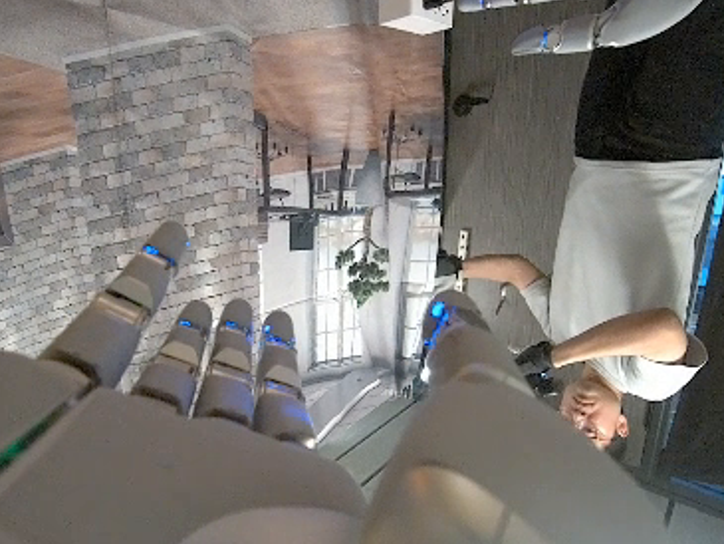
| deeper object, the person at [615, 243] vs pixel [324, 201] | the person at [615, 243] |
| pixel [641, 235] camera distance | 113.5 cm |
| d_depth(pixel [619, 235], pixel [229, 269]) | 45.1 cm |
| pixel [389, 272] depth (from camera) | 107.0 cm |
